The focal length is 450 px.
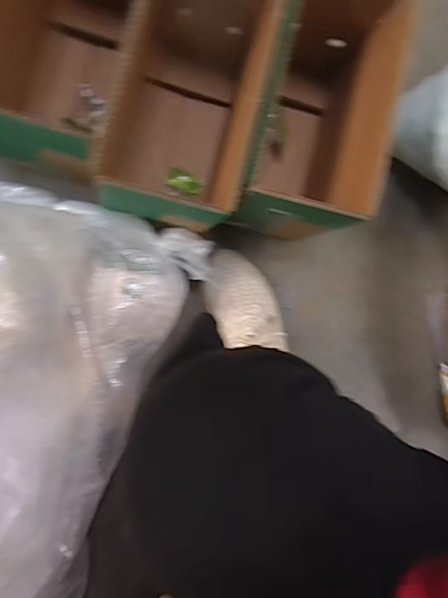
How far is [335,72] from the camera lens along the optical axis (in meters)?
0.618

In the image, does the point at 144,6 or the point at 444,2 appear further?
the point at 444,2

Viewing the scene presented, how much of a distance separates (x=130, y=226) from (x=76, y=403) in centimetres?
21.3

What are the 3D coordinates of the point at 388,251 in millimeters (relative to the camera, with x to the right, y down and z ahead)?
(251, -73, 681)

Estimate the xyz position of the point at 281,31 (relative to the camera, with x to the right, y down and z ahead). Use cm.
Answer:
(5.8, -27.2, 44.3)

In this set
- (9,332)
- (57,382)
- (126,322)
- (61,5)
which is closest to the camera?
(9,332)

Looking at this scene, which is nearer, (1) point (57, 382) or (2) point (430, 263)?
(1) point (57, 382)

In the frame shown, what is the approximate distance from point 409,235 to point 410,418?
0.278 m

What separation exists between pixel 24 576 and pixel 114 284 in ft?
0.984

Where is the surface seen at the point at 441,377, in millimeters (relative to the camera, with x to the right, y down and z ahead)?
(331, 118, 690)

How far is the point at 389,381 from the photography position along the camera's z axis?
68.9cm

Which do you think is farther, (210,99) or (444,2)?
(444,2)

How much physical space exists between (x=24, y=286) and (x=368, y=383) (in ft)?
1.622

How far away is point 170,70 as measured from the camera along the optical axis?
62.8 cm

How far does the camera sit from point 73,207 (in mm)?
533

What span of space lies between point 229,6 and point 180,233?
0.282m

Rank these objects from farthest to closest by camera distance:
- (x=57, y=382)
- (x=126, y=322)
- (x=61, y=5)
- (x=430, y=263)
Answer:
(x=430, y=263) > (x=61, y=5) > (x=126, y=322) > (x=57, y=382)

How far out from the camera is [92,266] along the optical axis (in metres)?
0.527

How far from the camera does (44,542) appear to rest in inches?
18.27

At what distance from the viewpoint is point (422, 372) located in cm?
69.8

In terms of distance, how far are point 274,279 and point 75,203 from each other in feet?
0.981

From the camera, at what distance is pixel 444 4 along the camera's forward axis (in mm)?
711

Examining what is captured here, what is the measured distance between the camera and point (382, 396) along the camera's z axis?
2.239 ft
